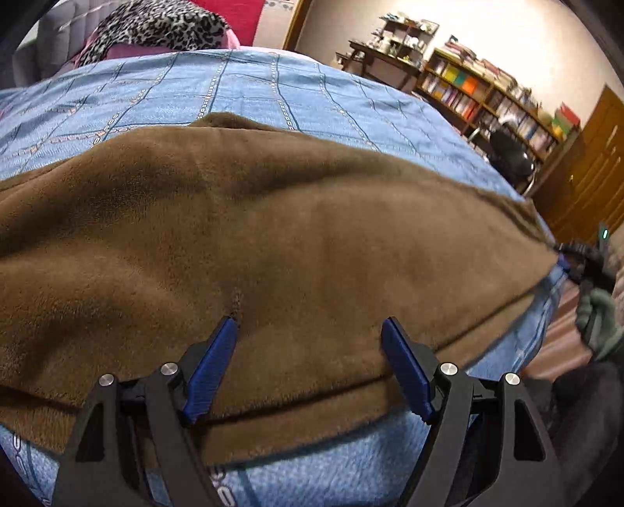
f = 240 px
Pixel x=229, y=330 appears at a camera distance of 3.7 inches.
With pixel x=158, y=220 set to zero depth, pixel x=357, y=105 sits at 14.6 inches.
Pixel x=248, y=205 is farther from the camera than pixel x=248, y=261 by 0.8 inches.
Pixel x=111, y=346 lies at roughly 2.8 inches from the camera.
